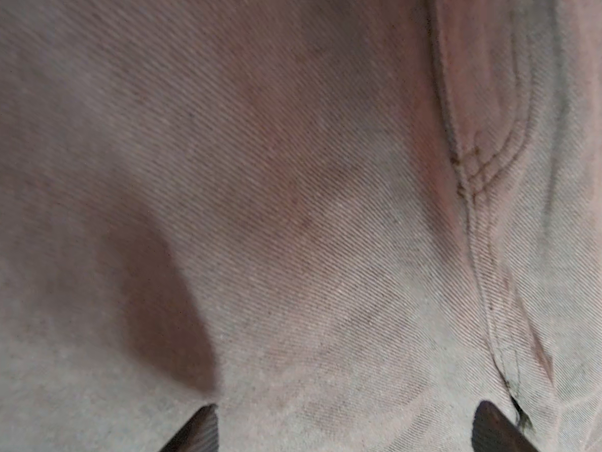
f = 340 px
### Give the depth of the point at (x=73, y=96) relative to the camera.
8.2cm

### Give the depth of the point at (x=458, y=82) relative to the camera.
9.6cm

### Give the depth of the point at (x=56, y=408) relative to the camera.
10.7cm

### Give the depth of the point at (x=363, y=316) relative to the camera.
13.6cm

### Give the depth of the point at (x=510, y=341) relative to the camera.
14.6cm

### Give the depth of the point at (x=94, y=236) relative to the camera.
9.4cm

